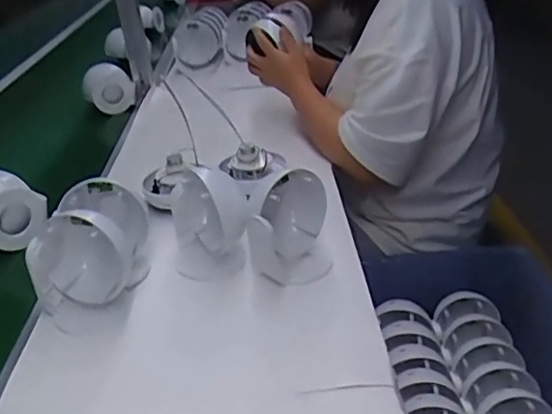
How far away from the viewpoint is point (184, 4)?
2146mm

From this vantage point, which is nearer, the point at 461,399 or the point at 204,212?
the point at 204,212

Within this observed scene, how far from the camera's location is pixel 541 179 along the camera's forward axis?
1.07 m

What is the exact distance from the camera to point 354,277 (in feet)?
2.41

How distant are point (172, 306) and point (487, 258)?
515 mm

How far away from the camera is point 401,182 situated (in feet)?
3.08

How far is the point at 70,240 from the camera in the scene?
2.256 feet

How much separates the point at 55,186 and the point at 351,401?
5.155ft

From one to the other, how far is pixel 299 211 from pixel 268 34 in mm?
443

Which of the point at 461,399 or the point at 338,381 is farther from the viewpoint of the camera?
the point at 461,399

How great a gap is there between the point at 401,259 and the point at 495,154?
233 millimetres

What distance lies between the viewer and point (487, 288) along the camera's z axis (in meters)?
0.94

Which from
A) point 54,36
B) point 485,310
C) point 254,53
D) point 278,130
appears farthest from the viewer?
point 54,36

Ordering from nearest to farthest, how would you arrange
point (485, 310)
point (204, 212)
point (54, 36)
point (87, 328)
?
point (87, 328) → point (204, 212) → point (485, 310) → point (54, 36)

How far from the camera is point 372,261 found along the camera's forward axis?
3.306ft

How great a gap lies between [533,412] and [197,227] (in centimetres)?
50.6

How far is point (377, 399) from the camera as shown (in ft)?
1.75

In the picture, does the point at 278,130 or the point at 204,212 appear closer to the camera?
the point at 204,212

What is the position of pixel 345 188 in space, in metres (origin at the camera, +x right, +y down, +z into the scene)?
(0.125, -0.034, 1.050)

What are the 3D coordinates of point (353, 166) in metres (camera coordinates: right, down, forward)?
(0.127, -0.066, 0.963)

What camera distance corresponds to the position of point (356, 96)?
3.046ft

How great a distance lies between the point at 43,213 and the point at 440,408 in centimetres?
61.1

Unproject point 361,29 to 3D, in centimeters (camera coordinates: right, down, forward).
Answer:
(14.6, -30.5, 100.4)
